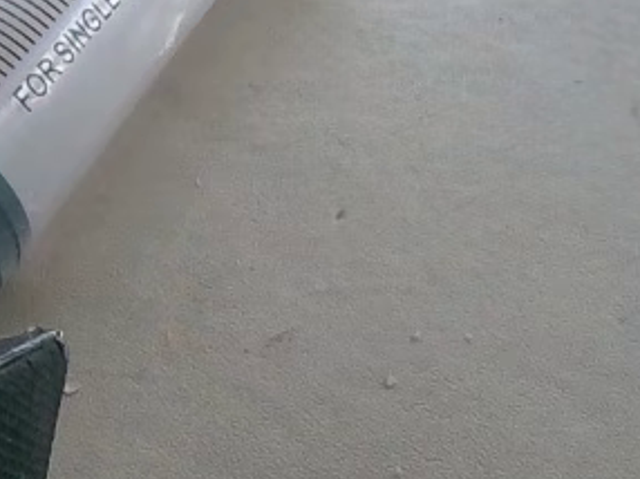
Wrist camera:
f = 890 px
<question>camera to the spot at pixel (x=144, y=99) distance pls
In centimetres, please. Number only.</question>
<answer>18.4</answer>
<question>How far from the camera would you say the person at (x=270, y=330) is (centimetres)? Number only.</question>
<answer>Person not found.</answer>
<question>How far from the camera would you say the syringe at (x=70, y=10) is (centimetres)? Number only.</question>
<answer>15.5</answer>
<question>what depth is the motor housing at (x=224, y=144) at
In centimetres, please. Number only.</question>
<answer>Not visible.</answer>
